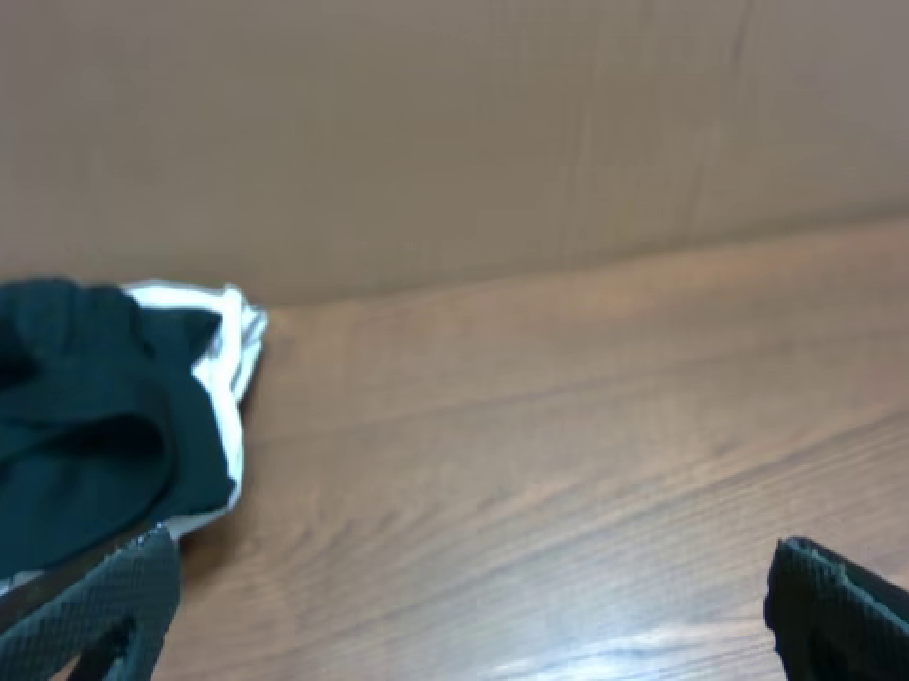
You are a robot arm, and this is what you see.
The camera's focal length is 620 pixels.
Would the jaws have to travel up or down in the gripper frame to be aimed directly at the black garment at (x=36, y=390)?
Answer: down
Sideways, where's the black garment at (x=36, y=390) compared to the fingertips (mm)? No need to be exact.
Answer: 246 to the left
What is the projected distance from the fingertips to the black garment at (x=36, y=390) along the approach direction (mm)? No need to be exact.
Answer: 221
